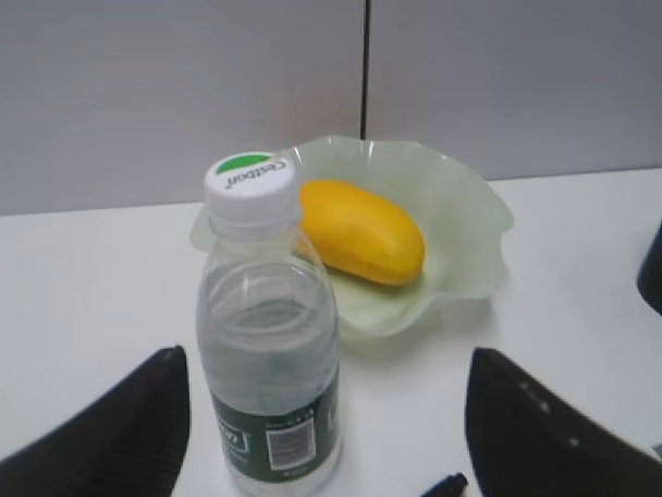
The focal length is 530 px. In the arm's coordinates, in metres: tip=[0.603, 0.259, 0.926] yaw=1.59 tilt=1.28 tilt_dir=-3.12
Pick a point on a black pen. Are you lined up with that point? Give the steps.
Black pen: at (445, 496)
Spot straight below the gripper: below the picture
Gap right in the picture ≈ 0.058 m
Gap up in the picture ≈ 0.054 m
Picture right, in the arm's axes = (cos(yaw), sin(yaw)) = (cos(1.59), sin(1.59)) = (-0.019, 1.000)
Picture up, in the arm's axes = (-sin(yaw), cos(yaw)) = (-1.000, -0.019)
Move = gap right × picture right + gap up × picture up = 0.058 × (-0.019, 1.000) + 0.054 × (-1.000, -0.019) = (-0.055, 0.057) m
New position = tip + move = (0.603, 0.259) + (-0.055, 0.057) = (0.548, 0.316) m
Length of the move = √((-0.055)² + 0.057²) = 0.079 m
Lined up (within 0.02 m)? 0.079 ≥ 0.02, so no
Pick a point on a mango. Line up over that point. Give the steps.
Mango: at (363, 234)
Spot straight below the gripper: below the picture
Gap right in the picture ≈ 0.027 m
Gap up in the picture ≈ 0.211 m
Picture right, in the arm's axes = (cos(yaw), sin(yaw)) = (cos(1.59), sin(1.59)) = (-0.019, 1.000)
Picture up, in the arm's axes = (-sin(yaw), cos(yaw)) = (-1.000, -0.019)
Move = gap right × picture right + gap up × picture up = 0.027 × (-0.019, 1.000) + 0.211 × (-1.000, -0.019) = (-0.212, 0.023) m
New position = tip + move = (0.603, 0.259) + (-0.212, 0.023) = (0.391, 0.282) m
Length of the move = √((-0.212)² + 0.023²) = 0.213 m
Already lined up (within 0.02 m)? 0.213 ≥ 0.02, so no
